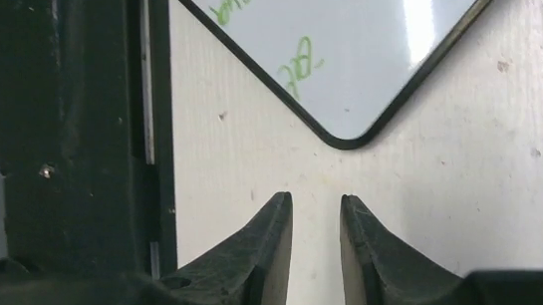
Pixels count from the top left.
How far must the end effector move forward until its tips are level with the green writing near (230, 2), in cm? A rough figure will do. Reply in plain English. About 15 cm.
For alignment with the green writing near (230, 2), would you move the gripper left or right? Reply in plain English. My answer: left.
